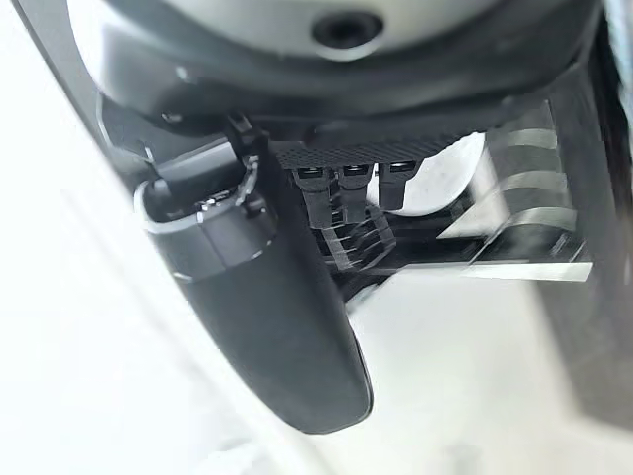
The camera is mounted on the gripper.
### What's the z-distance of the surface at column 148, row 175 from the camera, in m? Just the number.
0.063

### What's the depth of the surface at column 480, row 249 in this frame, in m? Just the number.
0.329

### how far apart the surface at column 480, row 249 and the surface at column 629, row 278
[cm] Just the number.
11.8

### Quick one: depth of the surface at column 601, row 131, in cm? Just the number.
21.2

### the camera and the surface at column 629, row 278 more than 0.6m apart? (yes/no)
No.

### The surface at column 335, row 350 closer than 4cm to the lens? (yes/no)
No.

